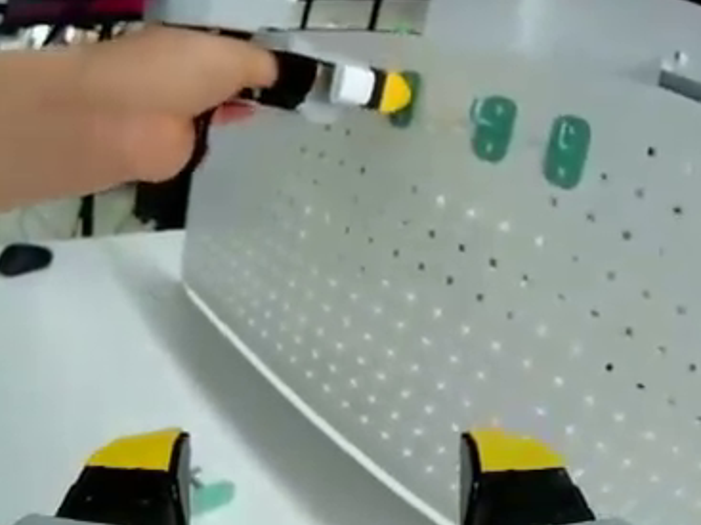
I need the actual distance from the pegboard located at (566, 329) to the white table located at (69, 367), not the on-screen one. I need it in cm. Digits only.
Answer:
45.5
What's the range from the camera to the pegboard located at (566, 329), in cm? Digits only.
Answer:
22.7
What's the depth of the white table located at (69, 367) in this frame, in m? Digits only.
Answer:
0.346
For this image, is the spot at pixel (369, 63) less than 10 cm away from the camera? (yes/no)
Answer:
No.
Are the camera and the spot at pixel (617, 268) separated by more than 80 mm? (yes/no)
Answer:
Yes.
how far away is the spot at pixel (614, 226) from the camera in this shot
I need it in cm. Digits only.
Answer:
20.1
